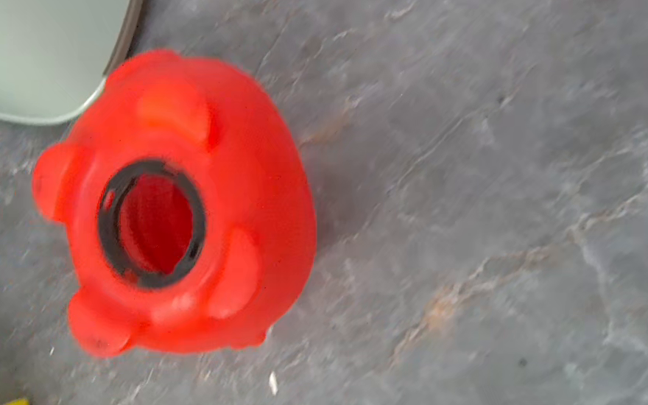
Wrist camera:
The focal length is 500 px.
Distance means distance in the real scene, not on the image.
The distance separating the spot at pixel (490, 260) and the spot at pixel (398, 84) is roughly 91 millimeters.
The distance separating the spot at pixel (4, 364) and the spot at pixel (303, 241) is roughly 230 millimeters.
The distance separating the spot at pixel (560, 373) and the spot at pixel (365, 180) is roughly 111 millimeters.
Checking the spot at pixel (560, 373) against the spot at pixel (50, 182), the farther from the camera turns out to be the spot at pixel (560, 373).
